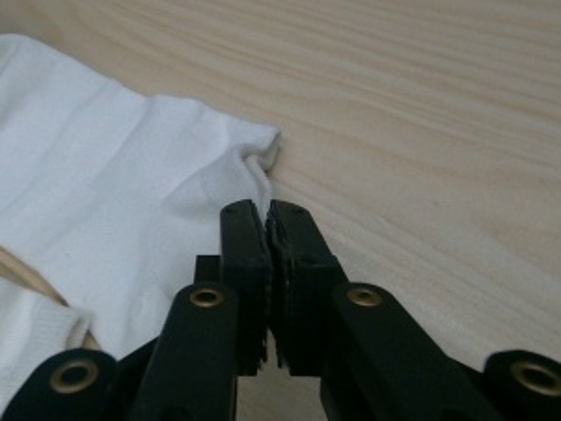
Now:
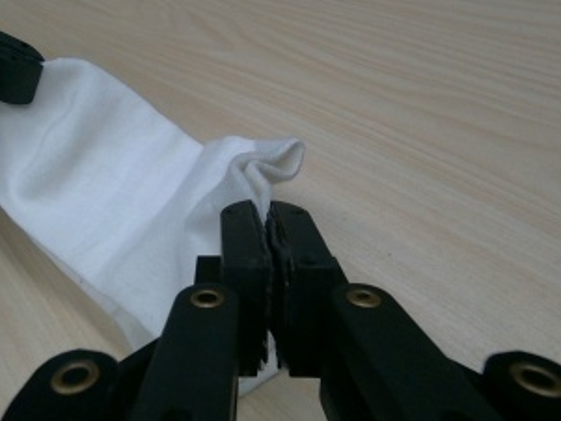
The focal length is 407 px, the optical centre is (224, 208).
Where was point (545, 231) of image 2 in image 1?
[461, 320]
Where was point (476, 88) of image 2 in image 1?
[373, 84]
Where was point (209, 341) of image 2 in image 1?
on the gripper
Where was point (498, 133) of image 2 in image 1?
[400, 153]
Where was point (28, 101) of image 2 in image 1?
moved
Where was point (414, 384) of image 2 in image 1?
on the gripper
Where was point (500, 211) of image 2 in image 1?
[397, 286]
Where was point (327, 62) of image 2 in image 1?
[179, 53]
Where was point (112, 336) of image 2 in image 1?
out of view
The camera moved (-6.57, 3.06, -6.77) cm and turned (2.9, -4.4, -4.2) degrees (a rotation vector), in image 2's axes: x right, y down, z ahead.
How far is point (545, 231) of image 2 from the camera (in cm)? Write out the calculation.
Same point in image 1: (461, 320)
Lens distortion: small
With the camera's turn undone = (461, 320) rotated by (-2.9, 4.4, 4.2) degrees = (499, 368)
Parallax in y = 368 - 231 = 137 px
Pixels from centre = 368 - 208 = 160 px
Depth = (focal length * move down - pixels from centre * move ahead) / parallax = (407 * 3.06 - 160 * (-6.77)) / 137 = (1245.42 - (-1083.2)) / 137 = 2328.62 / 137 = 17.0 cm
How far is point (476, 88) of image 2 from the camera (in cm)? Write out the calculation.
Same point in image 1: (373, 84)
Lens distortion: small
With the camera's turn undone = (373, 84) rotated by (-2.9, 4.4, 4.2) degrees = (415, 115)
Parallax in x = 415 - 476 = -61 px
Pixels from centre = 415 - 224 = 191 px
Depth = (focal length * move right - pixels from centre * move ahead) / parallax = (407 * (-6.57) - 191 * (-6.77)) / (-61) = (-2673.99 - (-1293.07)) / (-61) = -1380.92 / (-61) = 22.6 cm
